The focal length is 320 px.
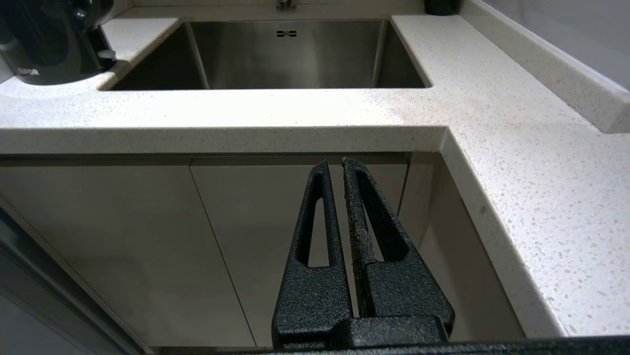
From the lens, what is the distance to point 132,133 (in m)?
0.395

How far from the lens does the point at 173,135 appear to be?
0.396m

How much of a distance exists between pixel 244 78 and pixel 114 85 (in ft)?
1.260

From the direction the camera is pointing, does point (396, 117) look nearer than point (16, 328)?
Yes

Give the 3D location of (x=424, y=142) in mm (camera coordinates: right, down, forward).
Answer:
(137, -48, 397)

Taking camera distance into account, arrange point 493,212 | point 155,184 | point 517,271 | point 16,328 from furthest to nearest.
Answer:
point 16,328
point 155,184
point 493,212
point 517,271

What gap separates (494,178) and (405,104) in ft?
0.516

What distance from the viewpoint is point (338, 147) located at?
1.331 ft

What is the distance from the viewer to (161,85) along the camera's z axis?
648mm

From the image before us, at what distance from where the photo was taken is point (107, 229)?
545 mm

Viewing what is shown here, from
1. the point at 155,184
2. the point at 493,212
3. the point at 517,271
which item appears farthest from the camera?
the point at 155,184

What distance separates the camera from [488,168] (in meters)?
0.319

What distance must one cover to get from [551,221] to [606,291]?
2.48 inches

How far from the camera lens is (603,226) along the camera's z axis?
0.260m

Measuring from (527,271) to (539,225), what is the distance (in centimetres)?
5.2

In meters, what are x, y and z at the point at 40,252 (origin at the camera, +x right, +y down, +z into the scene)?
(-0.532, 0.138, 0.612)

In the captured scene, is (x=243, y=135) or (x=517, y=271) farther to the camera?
(x=243, y=135)

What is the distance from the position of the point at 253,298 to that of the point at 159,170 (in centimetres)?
37.6

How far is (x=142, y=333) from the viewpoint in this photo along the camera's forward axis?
840 mm

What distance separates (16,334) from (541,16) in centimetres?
106.4

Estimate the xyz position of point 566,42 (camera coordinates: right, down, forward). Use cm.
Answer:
(34.8, -19.0, 43.1)

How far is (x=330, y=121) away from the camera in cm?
39.3

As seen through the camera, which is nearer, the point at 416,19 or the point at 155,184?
the point at 155,184
